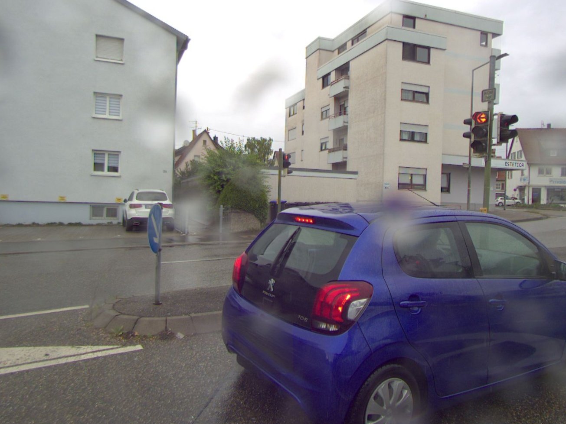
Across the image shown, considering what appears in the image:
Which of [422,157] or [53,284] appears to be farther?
[422,157]

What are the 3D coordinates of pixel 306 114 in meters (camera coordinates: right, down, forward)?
(2.29, -9.14, 41.60)

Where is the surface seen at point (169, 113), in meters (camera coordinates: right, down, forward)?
(-5.68, -4.72, 20.98)

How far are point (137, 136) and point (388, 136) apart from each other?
1760 cm

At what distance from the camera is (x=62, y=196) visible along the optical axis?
19.3 m

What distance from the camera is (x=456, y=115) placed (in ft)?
114

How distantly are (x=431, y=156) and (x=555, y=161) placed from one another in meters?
49.9

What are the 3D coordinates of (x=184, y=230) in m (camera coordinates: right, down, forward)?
(-3.67, 0.65, 15.73)

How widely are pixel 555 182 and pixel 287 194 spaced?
6510 cm

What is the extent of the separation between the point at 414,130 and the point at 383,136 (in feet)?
9.98

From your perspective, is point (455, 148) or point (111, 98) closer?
point (111, 98)

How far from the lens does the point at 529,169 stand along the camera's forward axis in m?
70.1

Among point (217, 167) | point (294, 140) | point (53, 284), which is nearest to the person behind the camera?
point (217, 167)

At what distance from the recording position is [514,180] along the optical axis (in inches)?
2922

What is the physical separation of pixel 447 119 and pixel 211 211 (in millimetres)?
23945

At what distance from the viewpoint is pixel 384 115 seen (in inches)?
1184

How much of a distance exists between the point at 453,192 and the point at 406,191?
619 centimetres

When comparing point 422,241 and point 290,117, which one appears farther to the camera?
point 290,117

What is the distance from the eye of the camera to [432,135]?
1245 inches

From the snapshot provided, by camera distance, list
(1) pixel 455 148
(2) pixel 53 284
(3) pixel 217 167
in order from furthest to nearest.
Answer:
(1) pixel 455 148 > (2) pixel 53 284 > (3) pixel 217 167

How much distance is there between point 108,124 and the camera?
19.9 metres

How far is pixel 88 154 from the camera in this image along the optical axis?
1967 centimetres

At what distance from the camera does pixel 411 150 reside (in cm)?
3098
